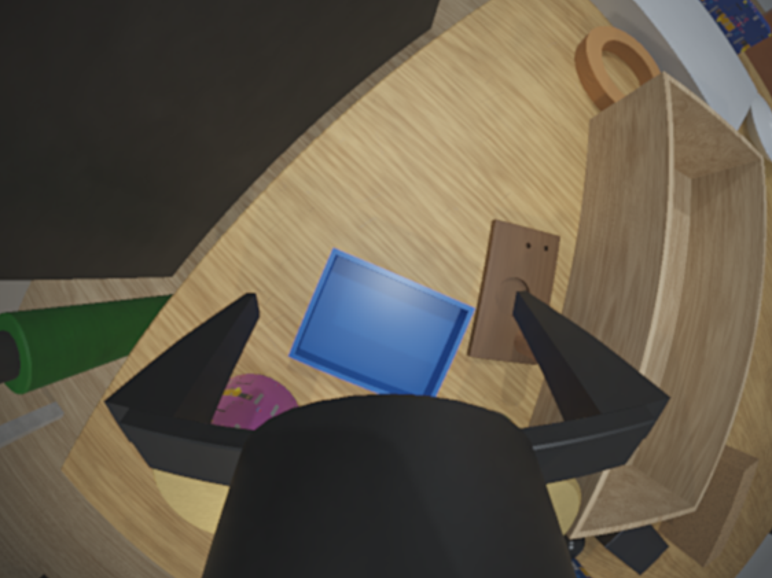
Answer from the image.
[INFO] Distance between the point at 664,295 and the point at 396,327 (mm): 271
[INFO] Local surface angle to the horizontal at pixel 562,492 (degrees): 0
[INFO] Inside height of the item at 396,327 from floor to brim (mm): 20
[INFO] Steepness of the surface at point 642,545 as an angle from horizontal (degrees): 0
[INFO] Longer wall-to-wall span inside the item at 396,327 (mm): 100
